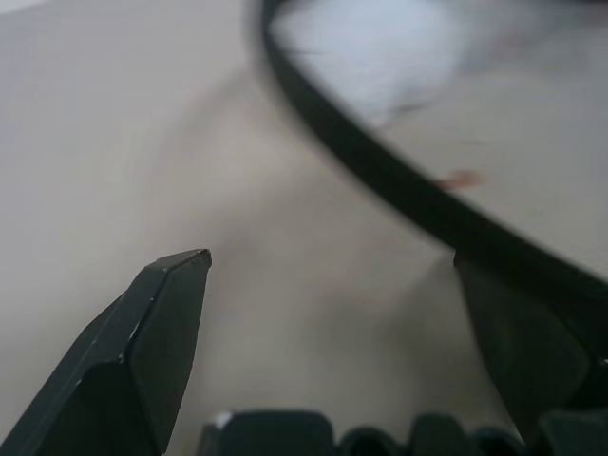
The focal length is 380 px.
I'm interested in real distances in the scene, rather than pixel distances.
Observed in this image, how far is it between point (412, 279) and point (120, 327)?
7.1 centimetres

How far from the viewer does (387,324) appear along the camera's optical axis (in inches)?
3.75

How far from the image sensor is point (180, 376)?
7.6 cm

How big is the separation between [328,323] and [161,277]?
4.4 centimetres

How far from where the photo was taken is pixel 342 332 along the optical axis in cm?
9.5

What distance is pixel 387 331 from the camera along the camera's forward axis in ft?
0.308

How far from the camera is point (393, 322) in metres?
0.095

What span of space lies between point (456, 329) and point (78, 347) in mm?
80

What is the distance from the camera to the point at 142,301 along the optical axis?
0.067 m

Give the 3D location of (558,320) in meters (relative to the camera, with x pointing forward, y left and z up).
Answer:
(0.064, -0.044, -0.016)

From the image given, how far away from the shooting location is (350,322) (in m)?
0.097

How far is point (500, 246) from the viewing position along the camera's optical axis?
0.077 metres

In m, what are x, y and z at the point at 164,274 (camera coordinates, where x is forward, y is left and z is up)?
(0.074, 0.027, -0.009)

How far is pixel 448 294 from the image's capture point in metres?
0.097

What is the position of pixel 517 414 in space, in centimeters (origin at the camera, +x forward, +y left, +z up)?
(7.3, -4.2, -3.6)

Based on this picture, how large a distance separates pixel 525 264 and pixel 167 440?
0.077 metres
